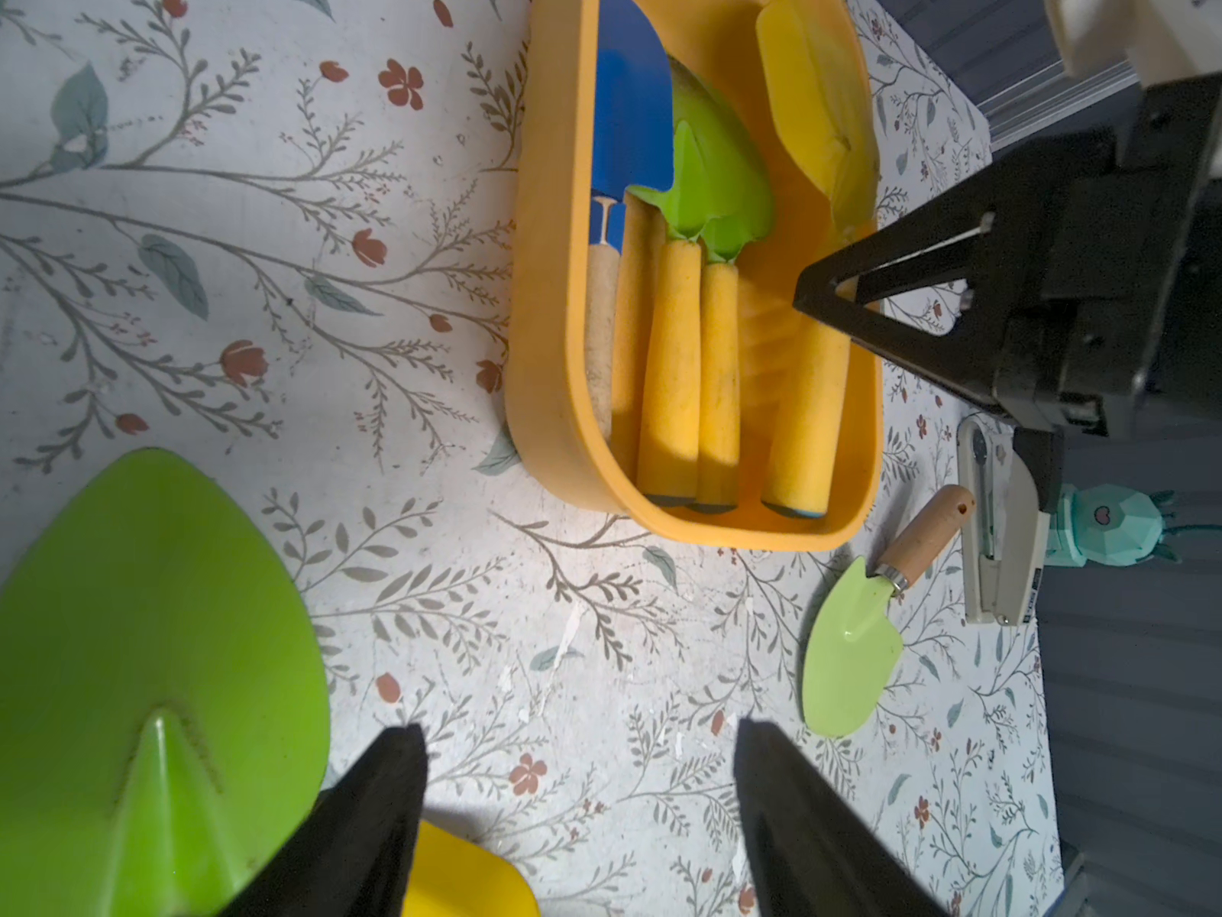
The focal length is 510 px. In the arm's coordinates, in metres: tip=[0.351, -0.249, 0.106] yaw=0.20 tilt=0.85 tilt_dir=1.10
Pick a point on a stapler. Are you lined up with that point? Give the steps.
Stapler: pixel (1000, 555)
Going straight down, the gripper lands at: (414, 662)
Offset right in the image ≈ 0.439 m
Offset up in the image ≈ 0.028 m
Image right, in the arm's axes = (cos(yaw), sin(yaw)) = (cos(0.20), sin(0.20)) = (0.980, 0.199)
Image up, in the arm's axes = (-sin(yaw), cos(yaw)) = (-0.199, 0.980)
Move = offset right × image right + offset up × image up = 0.439 × (0.980, 0.199) + 0.028 × (-0.199, 0.980) = (0.425, 0.115) m
New position = tip + move = (0.351, -0.249) + (0.425, 0.115) = (0.776, -0.134) m
Distance to move = √(0.425² + 0.115²) = 0.440 m
Lined up (within 0.02 m)? 0.440 ≥ 0.02, so no
